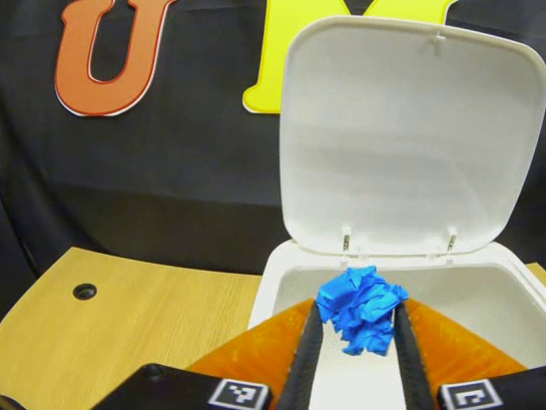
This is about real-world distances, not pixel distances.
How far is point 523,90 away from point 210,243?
53.5 cm

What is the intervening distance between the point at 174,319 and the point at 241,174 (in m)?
0.29

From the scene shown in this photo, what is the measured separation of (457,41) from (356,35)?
64mm

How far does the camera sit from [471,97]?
0.17m

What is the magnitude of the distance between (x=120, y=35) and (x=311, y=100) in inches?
18.72

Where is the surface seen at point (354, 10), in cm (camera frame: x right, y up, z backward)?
(10.5, 33.7, -39.6)

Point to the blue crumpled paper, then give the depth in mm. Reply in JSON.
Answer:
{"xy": [359, 310], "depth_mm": 144}

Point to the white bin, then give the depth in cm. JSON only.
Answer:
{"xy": [531, 296], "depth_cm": 16.4}

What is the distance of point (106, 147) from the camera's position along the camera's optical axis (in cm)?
52.2

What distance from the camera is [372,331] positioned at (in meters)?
0.14

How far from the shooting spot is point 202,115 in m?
0.48

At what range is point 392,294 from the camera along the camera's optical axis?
0.14 metres

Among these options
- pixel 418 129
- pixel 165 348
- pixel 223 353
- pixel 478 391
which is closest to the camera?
pixel 478 391

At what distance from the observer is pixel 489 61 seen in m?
0.15

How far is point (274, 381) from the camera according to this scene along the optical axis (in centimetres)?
8.7

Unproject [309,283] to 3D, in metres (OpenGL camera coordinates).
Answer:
(0.026, -0.072, -0.251)

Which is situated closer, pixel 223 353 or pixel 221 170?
pixel 223 353

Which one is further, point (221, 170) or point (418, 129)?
point (221, 170)

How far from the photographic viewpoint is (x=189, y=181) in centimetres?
52.8
